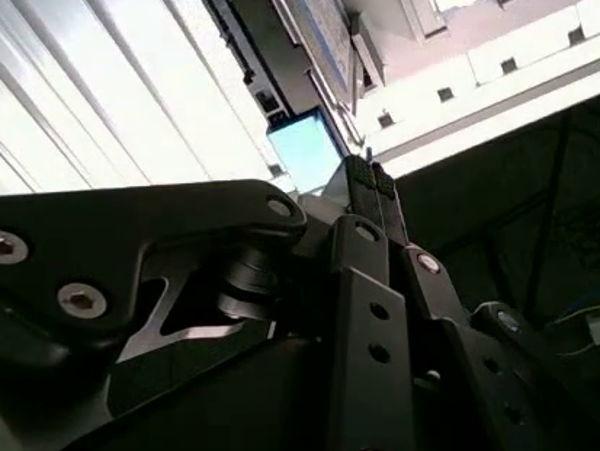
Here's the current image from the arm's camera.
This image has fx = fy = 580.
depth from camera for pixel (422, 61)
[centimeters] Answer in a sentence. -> Looking through the camera, pixel (422, 61) is about 33.3 centimeters away.
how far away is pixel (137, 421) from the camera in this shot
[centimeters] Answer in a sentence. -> In this image, the depth of pixel (137, 421) is roughly 6.7 centimeters.
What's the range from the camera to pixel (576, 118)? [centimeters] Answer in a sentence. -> Pixel (576, 118) is at a depth of 119.8 centimeters.
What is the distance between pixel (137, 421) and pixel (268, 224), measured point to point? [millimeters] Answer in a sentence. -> The segment joining pixel (137, 421) and pixel (268, 224) has a length of 48 millimeters.
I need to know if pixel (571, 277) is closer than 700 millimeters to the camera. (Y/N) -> N.
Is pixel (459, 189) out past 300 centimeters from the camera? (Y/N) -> N.
